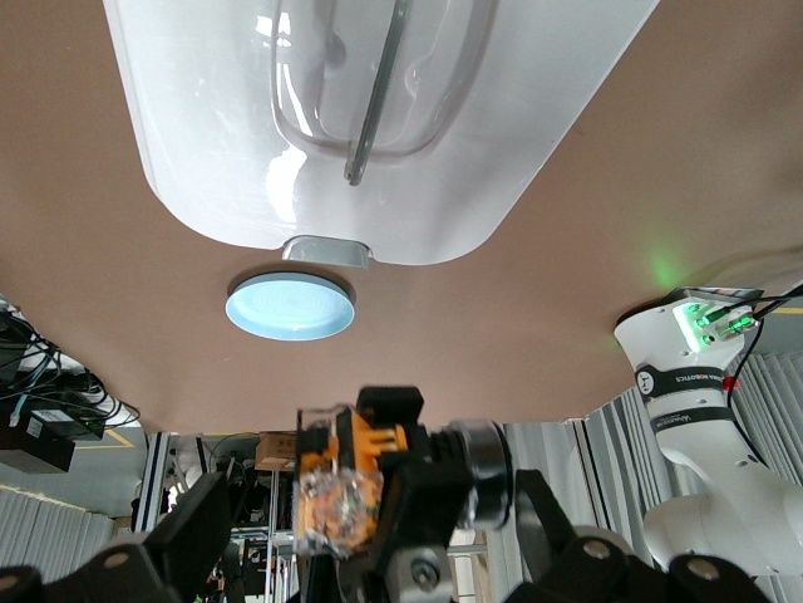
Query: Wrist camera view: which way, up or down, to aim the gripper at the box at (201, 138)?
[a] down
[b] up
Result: b
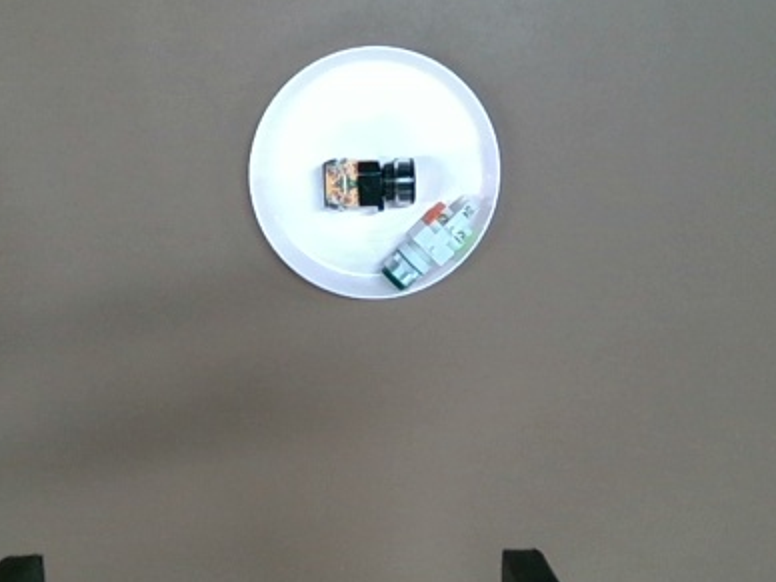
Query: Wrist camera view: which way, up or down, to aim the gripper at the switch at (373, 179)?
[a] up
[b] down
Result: a
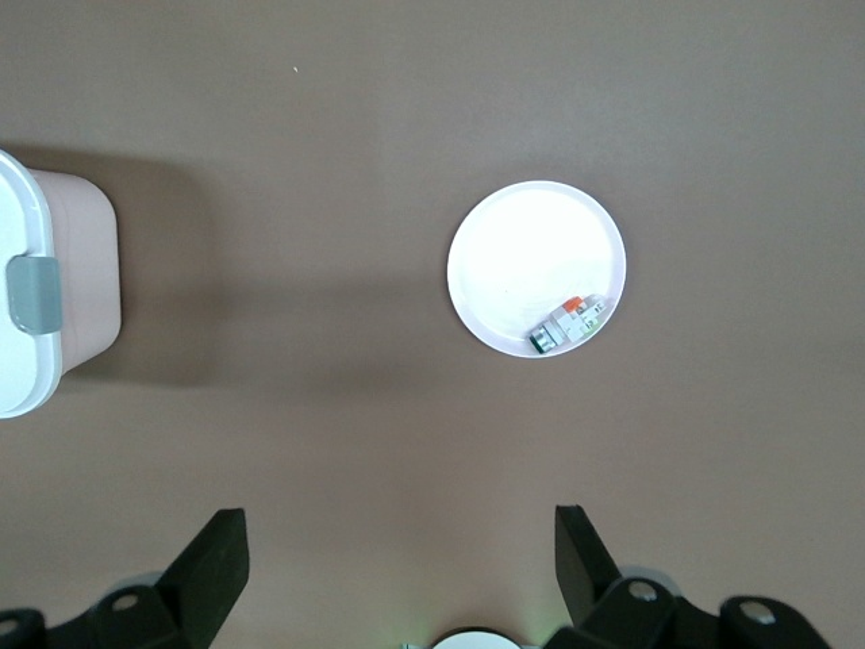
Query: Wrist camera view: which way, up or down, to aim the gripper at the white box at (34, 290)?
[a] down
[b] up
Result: b
